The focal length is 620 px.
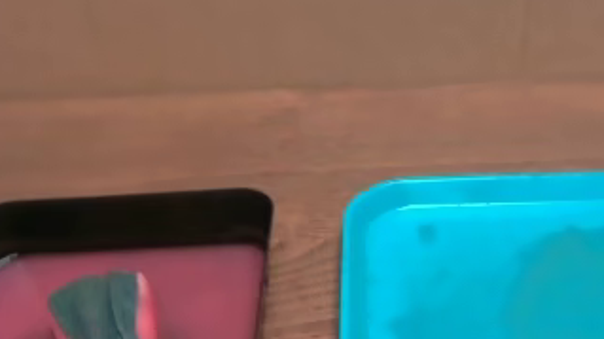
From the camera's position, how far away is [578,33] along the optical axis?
0.57 m

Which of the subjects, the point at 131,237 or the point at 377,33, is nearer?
the point at 131,237

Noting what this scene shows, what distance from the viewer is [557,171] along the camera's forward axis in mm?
441

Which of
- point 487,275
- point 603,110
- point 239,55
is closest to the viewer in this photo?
point 487,275

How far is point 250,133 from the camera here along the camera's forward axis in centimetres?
53.6

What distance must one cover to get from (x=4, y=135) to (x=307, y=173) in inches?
11.25

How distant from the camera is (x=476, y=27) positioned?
22.60 inches

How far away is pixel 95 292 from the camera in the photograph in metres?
0.32

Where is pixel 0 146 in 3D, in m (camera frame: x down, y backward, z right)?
(-0.019, -0.554, -0.255)

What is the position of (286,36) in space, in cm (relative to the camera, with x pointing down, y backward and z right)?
(-12.7, -59.7, -1.3)

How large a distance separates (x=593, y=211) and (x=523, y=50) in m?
0.24

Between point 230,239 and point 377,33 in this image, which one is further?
point 377,33

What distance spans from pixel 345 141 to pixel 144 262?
0.648 feet

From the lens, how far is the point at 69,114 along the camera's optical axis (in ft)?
1.98

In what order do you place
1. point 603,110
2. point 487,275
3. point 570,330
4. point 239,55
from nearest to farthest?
1. point 570,330
2. point 487,275
3. point 603,110
4. point 239,55

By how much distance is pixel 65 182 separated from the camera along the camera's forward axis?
49.2 cm

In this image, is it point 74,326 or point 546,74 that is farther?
point 546,74

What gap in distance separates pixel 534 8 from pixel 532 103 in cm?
9.4

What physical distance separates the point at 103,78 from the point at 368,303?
0.41 metres

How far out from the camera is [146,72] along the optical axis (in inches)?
24.69

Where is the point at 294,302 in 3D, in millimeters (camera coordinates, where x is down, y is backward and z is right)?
(75, -351, -3)

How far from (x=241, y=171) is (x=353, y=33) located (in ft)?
0.64

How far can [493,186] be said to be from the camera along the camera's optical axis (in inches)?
16.08
